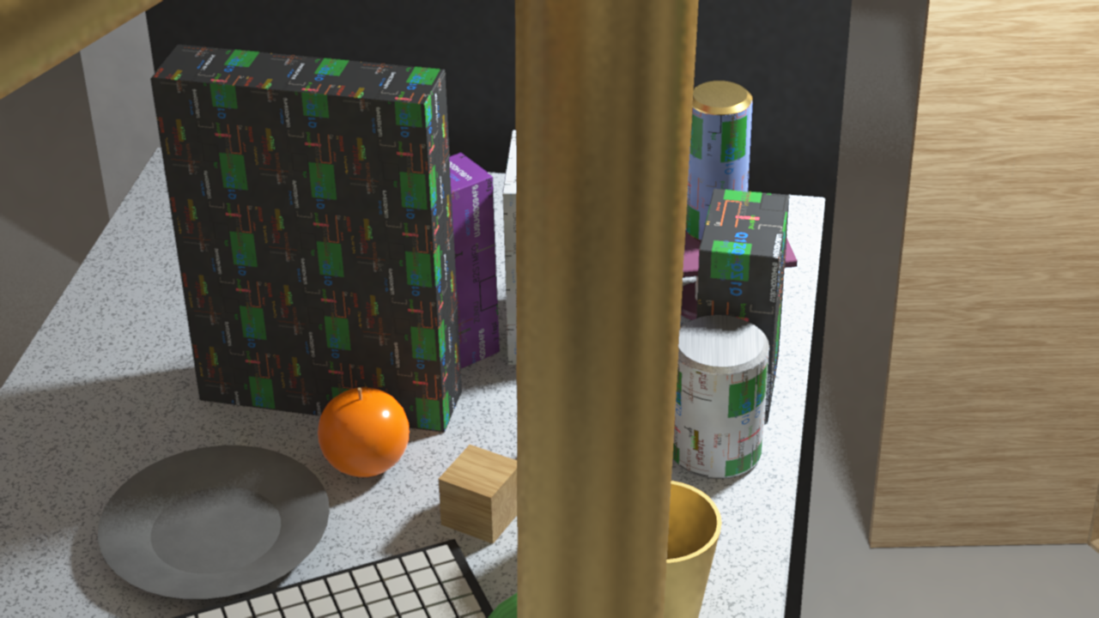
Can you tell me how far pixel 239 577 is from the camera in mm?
1410

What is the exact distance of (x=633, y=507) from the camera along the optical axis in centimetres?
98.8

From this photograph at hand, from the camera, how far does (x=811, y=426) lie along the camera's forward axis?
206.1 centimetres

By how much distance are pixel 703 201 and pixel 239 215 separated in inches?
15.69

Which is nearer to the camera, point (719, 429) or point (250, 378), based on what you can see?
point (719, 429)

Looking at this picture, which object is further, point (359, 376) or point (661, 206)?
point (359, 376)

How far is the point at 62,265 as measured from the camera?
3.090 m

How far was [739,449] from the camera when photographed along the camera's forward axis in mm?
1490

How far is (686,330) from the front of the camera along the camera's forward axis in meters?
1.482

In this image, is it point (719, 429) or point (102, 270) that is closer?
point (719, 429)

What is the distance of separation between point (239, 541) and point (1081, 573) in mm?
1384

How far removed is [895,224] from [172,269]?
65.59 inches

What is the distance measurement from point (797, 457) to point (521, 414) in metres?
0.589

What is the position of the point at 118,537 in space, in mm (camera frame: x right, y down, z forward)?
(-322, 171, 1445)

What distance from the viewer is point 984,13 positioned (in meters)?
2.072

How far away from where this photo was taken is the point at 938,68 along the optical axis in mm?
2110

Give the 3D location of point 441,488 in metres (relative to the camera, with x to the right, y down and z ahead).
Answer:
(-0.081, 0.135, 1.446)

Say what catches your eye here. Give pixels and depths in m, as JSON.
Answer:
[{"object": "plate", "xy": [213, 522], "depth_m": 1.469}, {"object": "box", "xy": [312, 228], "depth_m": 1.469}]
